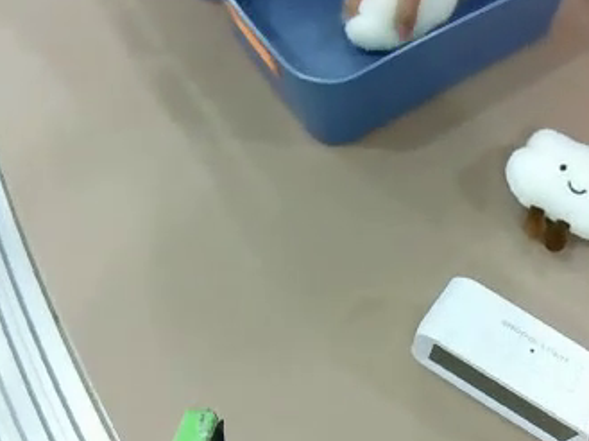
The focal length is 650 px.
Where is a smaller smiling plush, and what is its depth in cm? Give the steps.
Location: (561, 178)
Edge pixels: (544, 130), (587, 238)
Size in pixels = sqrt((587 - 544)^2 + (238 - 130)^2) = 116 px
True size ≈ 8.8 cm
Distance from the camera = focal length * true size / size in pixels = 650 * 8.8 / 116 = 49.3 cm
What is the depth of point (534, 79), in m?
0.55
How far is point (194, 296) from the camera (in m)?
0.47
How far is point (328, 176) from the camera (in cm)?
51.2
